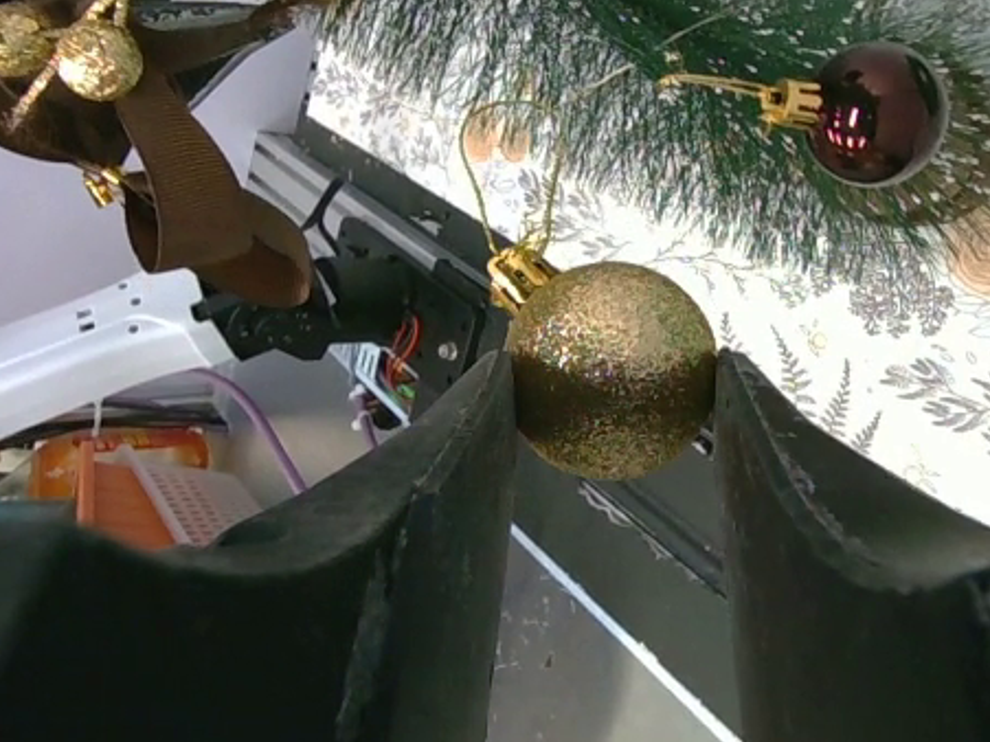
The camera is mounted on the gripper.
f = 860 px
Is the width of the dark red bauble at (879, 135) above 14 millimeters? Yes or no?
Yes
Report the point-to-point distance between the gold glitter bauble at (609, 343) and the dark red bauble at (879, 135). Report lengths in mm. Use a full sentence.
The real-world distance between the gold glitter bauble at (609, 343) and the dark red bauble at (879, 135) is approximately 109 millimeters.
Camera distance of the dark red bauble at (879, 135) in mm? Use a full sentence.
The camera depth at the dark red bauble at (879, 135) is 215 millimeters.
